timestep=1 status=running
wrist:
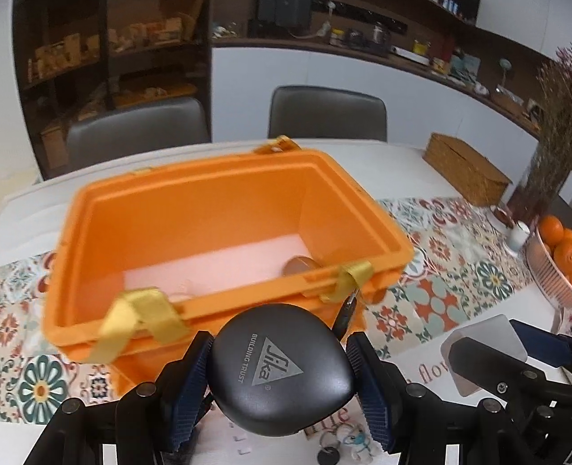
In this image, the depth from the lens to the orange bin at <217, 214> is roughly 33 centimetres.
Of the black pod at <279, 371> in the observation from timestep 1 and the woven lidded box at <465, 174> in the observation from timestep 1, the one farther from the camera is the woven lidded box.
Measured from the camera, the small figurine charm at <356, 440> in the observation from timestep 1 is 20 centimetres away.
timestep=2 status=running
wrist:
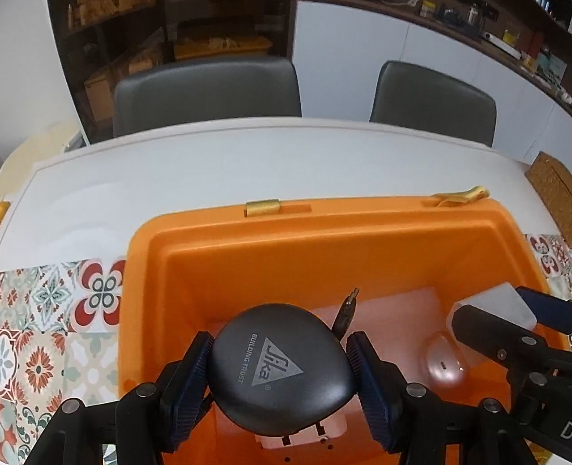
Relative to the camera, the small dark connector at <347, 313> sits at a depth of 11 centimetres.
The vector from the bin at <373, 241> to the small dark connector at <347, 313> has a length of 8 centimetres.
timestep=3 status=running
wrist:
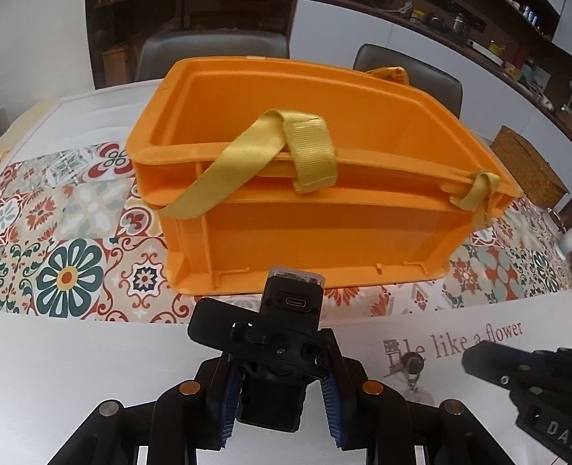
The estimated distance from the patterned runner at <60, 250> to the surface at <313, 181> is 28 centimetres.
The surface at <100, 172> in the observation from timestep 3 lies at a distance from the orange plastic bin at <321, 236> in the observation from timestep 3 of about 32 centimetres.
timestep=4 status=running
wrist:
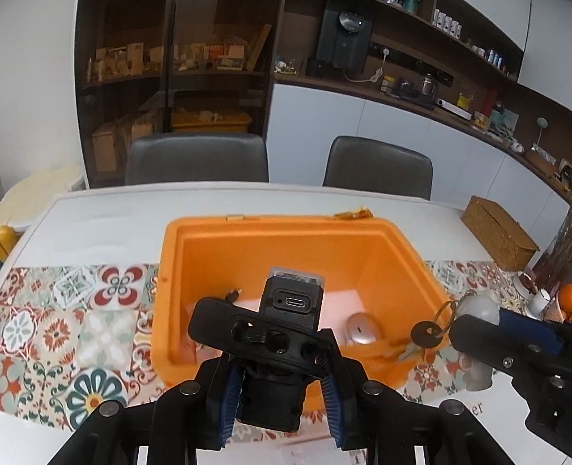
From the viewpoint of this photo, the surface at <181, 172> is 67 centimetres away.
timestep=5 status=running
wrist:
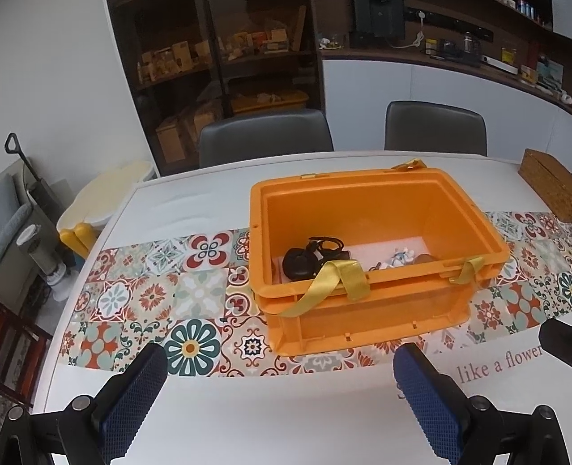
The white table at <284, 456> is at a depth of 23 centimetres.
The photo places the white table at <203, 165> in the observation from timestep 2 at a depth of 41 centimetres.
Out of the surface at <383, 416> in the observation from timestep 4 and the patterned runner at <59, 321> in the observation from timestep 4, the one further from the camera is the patterned runner at <59, 321> in the observation from timestep 4.
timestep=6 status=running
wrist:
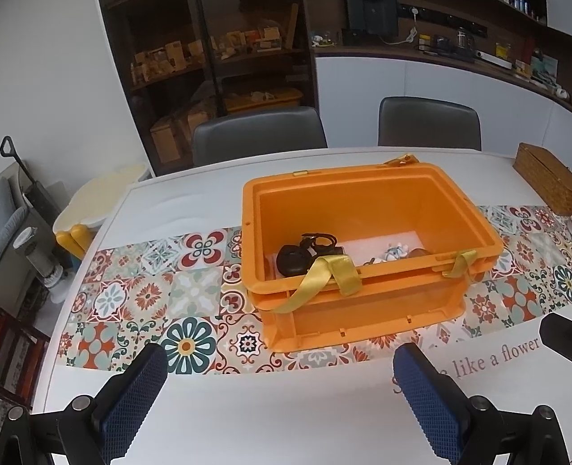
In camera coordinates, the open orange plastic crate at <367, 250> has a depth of 44 centimetres.
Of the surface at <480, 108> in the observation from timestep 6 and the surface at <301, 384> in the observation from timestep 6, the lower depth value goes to the surface at <301, 384> in the observation from timestep 6.
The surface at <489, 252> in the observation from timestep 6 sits 24 centimetres from the camera.
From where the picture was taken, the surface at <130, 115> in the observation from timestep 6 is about 108 centimetres away.
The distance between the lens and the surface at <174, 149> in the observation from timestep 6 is 131 centimetres.
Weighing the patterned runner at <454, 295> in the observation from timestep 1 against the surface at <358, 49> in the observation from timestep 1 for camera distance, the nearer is the patterned runner at <454, 295> in the observation from timestep 1.
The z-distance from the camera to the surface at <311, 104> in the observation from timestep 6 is 116 centimetres.
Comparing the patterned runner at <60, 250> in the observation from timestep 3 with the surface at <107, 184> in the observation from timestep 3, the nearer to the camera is the patterned runner at <60, 250> in the observation from timestep 3.
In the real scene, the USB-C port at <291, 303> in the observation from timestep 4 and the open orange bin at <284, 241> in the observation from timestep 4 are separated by 22 centimetres, point to point.
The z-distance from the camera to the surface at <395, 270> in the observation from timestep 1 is 23 centimetres.
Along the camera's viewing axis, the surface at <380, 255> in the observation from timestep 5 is 43 centimetres out.
